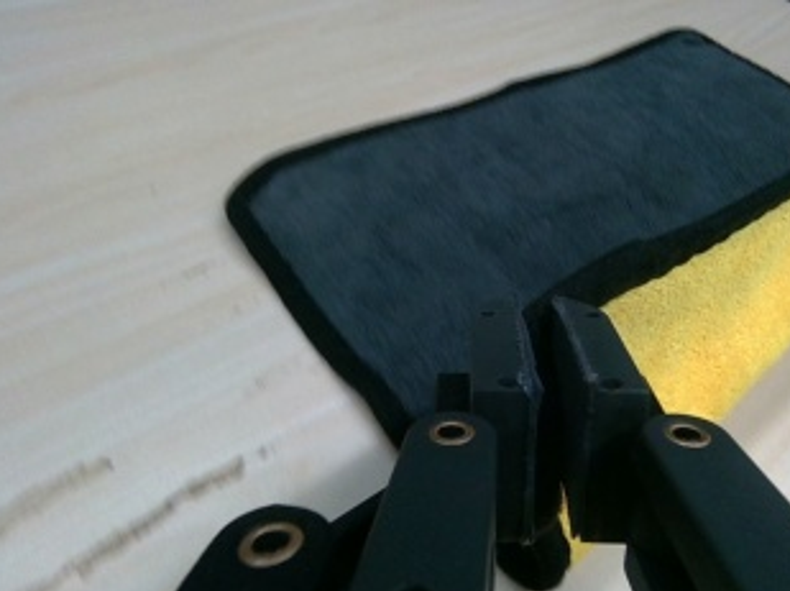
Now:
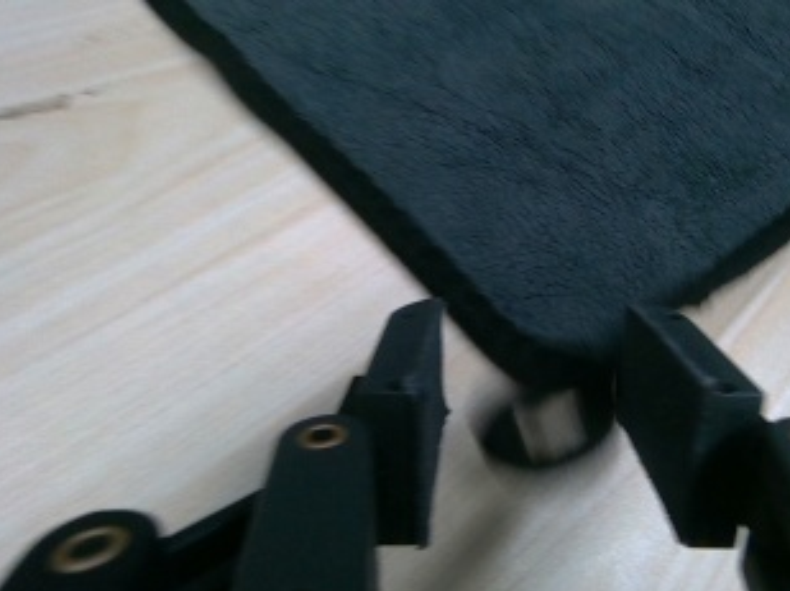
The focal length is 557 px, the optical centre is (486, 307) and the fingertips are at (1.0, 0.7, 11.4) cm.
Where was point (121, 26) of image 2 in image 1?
[282, 364]
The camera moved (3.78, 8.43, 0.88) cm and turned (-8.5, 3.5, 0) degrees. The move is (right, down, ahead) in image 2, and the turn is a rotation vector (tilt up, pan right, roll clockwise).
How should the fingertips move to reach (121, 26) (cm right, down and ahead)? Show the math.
Same point in image 1: (282, 364)
Lens distortion: small
Without the rotation = (282, 364) rotated by (8.5, -3.5, 0) degrees = (243, 282)
Shift in y = 282 - 26 = 256 px
Pixels from centre = 282 - 307 = -25 px
Depth = (focal length * move down - pixels from centre * move ahead) / shift = (557 * 8.43 - (-25) * 0.88) / 256 = (4695.51 - (-22)) / 256 = 4717.51 / 256 = 18.4 cm
Right of the camera ≈ -12.2 cm
Down from the camera ≈ -9.4 cm
From the fingertips = (right, down, depth) - fingertips = (-12.2, -9.4, 18.4) - (1.0, 0.7, 11.4) = (-13.2, -10.1, 7.0) cm
If I closed now, would that point be between the fingertips? no
